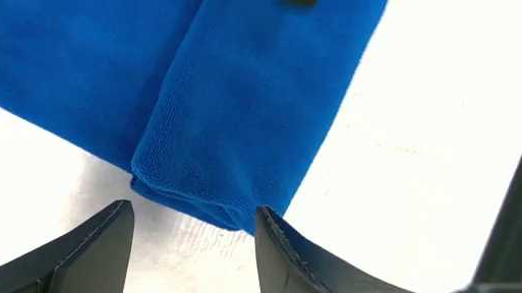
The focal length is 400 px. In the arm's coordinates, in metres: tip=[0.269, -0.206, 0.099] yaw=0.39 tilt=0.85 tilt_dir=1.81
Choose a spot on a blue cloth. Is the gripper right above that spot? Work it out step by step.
Blue cloth: pixel (133, 36)
Going straight down, the gripper lands at: (180, 196)
Offset right in the image ~ -0.024 m
Offset up in the image ~ 0.087 m
Image right, in the arm's axes = (cos(yaw), sin(yaw)) = (cos(0.39), sin(0.39)) = (0.925, 0.380)
Image up, in the arm's axes = (-sin(yaw), cos(yaw)) = (-0.380, 0.925)
Move = offset right * image right + offset up * image up = -0.024 * (0.925, 0.380) + 0.087 * (-0.380, 0.925) = (-0.055, 0.071) m
New position = tip + move = (0.269, -0.206) + (-0.055, 0.071) = (0.214, -0.135) m
Length of the move = sqrt((-0.055)**2 + 0.071**2) = 0.090 m
Lined up (within 0.02 m)? 0.090 >= 0.02, so no
